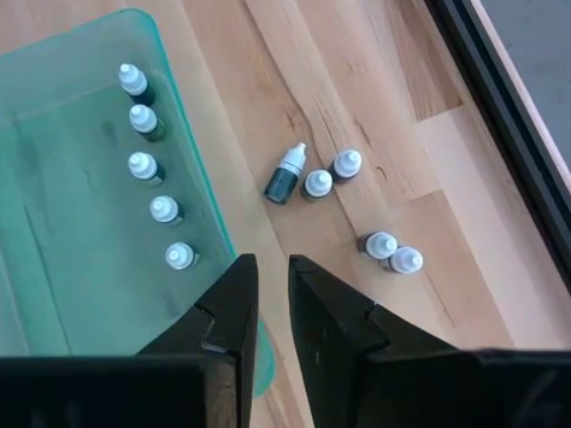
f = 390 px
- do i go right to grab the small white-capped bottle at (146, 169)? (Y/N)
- N
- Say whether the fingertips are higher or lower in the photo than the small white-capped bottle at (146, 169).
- lower
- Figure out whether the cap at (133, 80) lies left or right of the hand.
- left
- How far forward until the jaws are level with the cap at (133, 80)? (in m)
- about 0.196 meters
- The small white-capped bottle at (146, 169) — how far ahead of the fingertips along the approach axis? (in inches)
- about 6.6 inches
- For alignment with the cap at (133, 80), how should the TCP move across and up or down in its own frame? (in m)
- left: 0.088 meters; up: 0.043 meters
